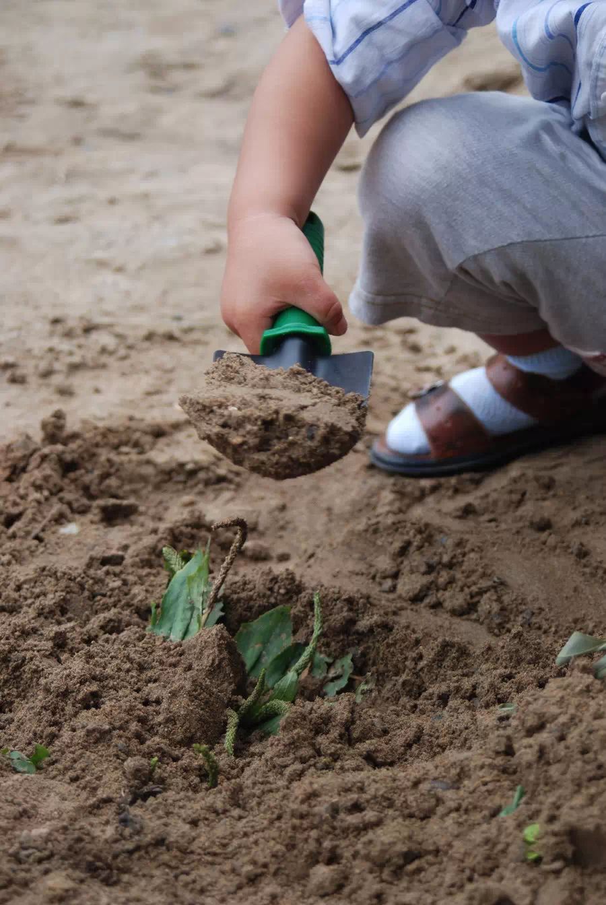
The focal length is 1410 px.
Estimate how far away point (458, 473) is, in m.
0.888
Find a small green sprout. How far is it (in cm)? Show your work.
Position in the image: (273, 662)
Opposite edges: (231, 755), (316, 592)
Span in pixels = √((316 − 231)² + (755 − 592)²) = 184 px
Physical span ≈ 9.0 cm
Depth = focal length × physical span ÷ span in pixels = 1410 × 9.0 ÷ 184 = 69.0 cm
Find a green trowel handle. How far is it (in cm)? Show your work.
Position in the image: (295, 314)
Opposite edges: (269, 354), (316, 215)
Span in pixels = √((316 − 269)² + (354 − 215)²) = 147 px
Physical span ≈ 7.1 cm
Depth = focal length × physical span ÷ span in pixels = 1410 × 7.1 ÷ 147 = 68.1 cm
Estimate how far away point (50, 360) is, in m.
0.989
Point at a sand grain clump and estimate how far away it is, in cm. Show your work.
Position in the image: (275, 416)
Opposite edges: (181, 398), (360, 434)
Span in pixels = √((360 − 181)² + (434 − 398)²) = 183 px
Physical span ≈ 8.2 cm
Depth = focal length × physical span ÷ span in pixels = 1410 × 8.2 ÷ 183 = 63.2 cm
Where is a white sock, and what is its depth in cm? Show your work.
Position in the image: (483, 400)
Opposite edges: (387, 444), (579, 357)
Span in pixels = √((579 − 387)² + (444 − 357)²) = 211 px
Physical span ≈ 13.3 cm
Depth = focal length × physical span ÷ span in pixels = 1410 × 13.3 ÷ 211 = 88.9 cm
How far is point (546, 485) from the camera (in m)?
0.833
